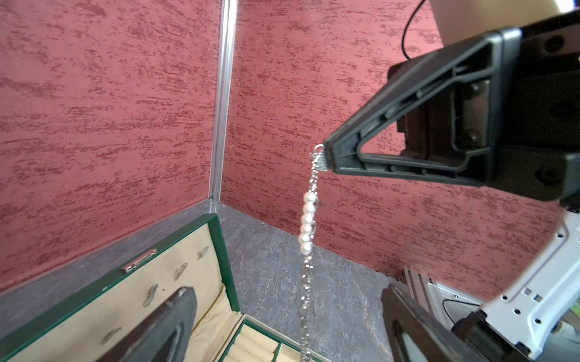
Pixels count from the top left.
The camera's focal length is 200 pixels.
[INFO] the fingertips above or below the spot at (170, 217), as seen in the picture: below
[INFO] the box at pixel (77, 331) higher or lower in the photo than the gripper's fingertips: lower
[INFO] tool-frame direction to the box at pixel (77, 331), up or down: down
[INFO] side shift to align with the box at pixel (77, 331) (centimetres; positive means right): -17.4
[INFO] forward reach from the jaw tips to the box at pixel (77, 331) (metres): 0.035
